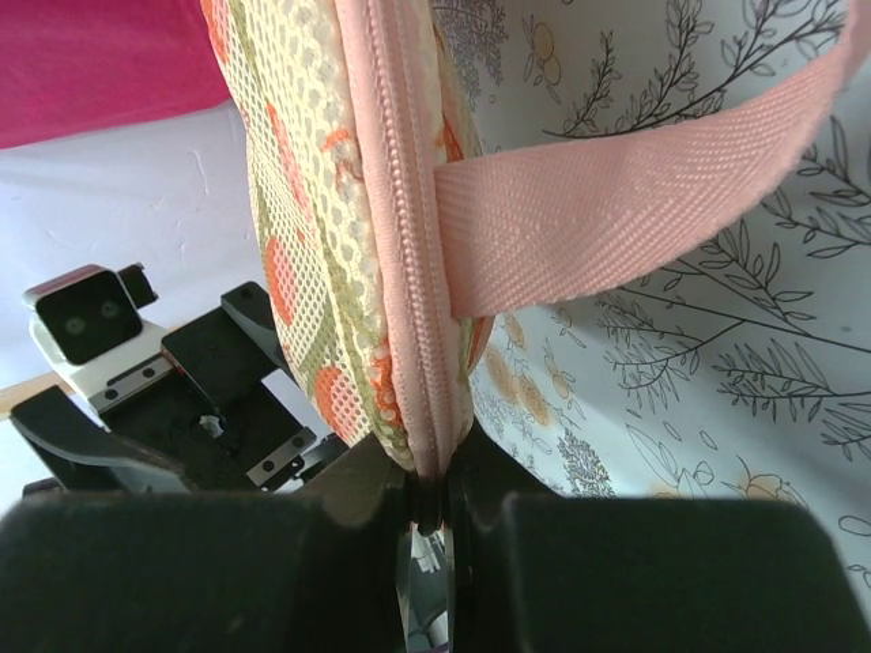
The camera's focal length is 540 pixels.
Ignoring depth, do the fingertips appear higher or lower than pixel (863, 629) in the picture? The fingertips are higher in the picture.
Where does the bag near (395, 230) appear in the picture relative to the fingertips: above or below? The bag near (395, 230) appears above the fingertips in the picture.
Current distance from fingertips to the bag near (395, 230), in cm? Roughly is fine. I'd put it at 8 cm.
